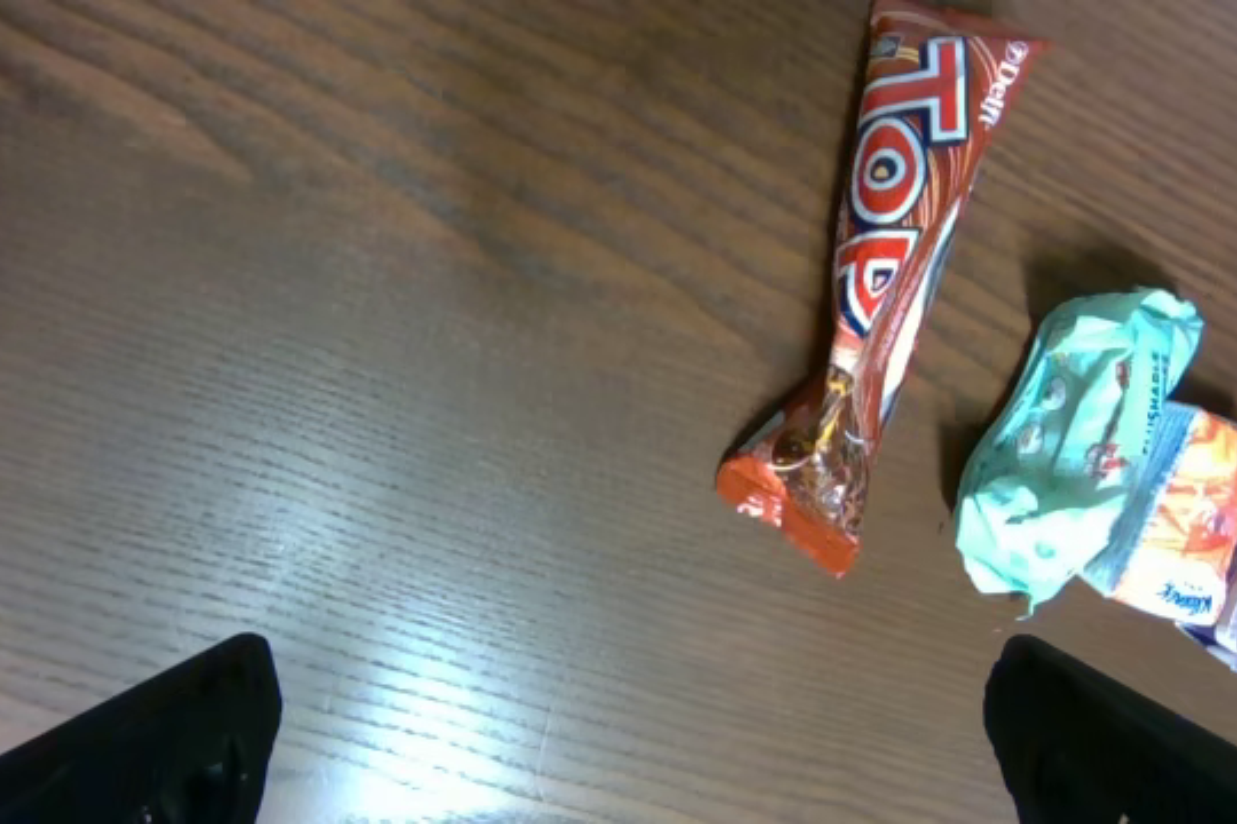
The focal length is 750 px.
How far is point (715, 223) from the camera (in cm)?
23.5
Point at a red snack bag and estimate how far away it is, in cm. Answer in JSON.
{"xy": [949, 65], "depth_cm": 20.9}
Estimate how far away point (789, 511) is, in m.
0.238
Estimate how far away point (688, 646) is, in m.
0.266
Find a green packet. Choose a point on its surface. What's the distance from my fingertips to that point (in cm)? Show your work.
Where the fingertips would meet: pixel (626, 677), depth ≈ 9.5 cm
Green packet: pixel (1054, 465), depth ≈ 24.1 cm
Ahead = object depth - fingertip depth = 24.1 - 9.5 = 14.6 cm
Right of the fingertips ≈ 13.8 cm
Down from the fingertips ≈ -1.7 cm
Total distance = sqrt(ahead^2 + right^2 + down^2) = sqrt(14.6^2 + 13.8^2 + (-1.7)^2) = 20.2 cm
